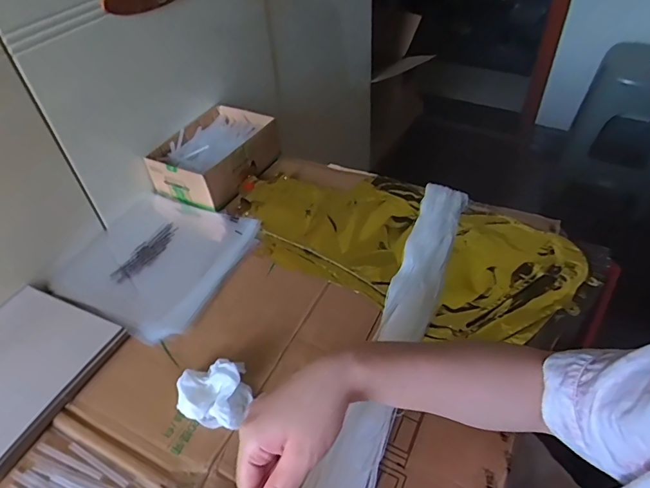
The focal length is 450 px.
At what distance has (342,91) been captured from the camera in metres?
1.83

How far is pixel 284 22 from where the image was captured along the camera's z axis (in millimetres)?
1617

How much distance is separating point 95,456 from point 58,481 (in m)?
0.03

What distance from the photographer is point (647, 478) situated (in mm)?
293

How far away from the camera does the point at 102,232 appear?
67.6 centimetres

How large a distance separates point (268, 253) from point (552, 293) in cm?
36.8

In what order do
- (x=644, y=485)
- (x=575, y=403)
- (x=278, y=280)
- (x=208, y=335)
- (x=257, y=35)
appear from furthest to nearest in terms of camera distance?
(x=257, y=35) > (x=278, y=280) > (x=208, y=335) > (x=575, y=403) > (x=644, y=485)

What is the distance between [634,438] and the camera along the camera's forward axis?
303 millimetres

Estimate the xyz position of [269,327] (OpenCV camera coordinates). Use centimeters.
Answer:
(-6.6, 9.9, 53.3)

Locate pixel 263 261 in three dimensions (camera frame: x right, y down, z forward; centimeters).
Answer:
(-8.4, 2.3, 61.3)

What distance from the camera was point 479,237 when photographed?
626mm

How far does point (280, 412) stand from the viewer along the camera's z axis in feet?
0.99

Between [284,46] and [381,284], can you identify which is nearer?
[381,284]

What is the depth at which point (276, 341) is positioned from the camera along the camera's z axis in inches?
20.38

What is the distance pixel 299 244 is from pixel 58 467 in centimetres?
36.4

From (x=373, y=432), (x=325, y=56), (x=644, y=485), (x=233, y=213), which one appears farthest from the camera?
(x=325, y=56)

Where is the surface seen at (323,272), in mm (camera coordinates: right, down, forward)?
(-2, 38, 590)

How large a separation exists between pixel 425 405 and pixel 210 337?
0.27m

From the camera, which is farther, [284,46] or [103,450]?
[284,46]

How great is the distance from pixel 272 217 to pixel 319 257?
0.12m

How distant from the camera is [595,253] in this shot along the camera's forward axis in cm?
97.0

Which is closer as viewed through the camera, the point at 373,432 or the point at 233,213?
the point at 373,432

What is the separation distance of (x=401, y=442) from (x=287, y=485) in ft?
0.57
